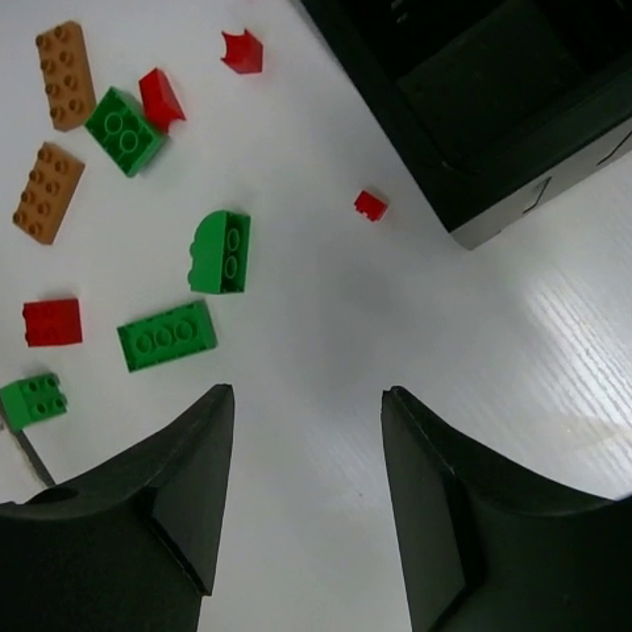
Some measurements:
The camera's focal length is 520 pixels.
**Looking at this image, is the red lego @ 53,321 too wide for a gripper whose fingers open to 2 inches?**
no

**Which horizontal direction does the green brick @ 220,242 take toward the green lego @ 117,124 in this image, right or left?**
left

**Considering the location of the red lego @ 53,321, what displacement along the camera's left/right, up/down and forward/back would the green brick @ 220,242 need to reach it? I need it in inches.**
4.9 inches left, 1.7 inches down and 2.4 inches forward

